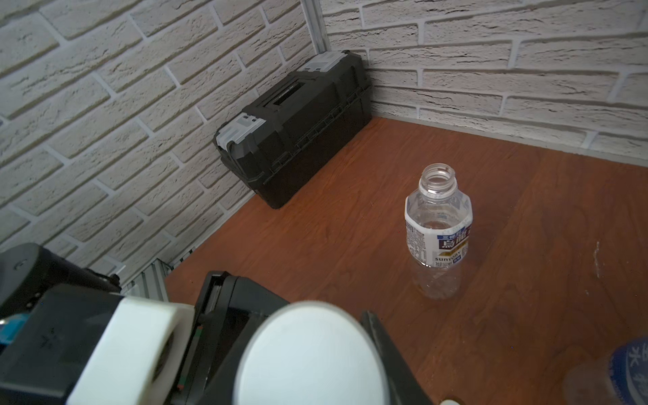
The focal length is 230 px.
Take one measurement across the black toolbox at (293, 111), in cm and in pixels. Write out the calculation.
True size ≈ 23.9 cm
Edges: (270, 88), (334, 154)
Apparent size = √((334 − 270)² + (154 − 88)²) = 92 px
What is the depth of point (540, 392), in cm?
24.7
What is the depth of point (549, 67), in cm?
36.7
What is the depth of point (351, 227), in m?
0.467
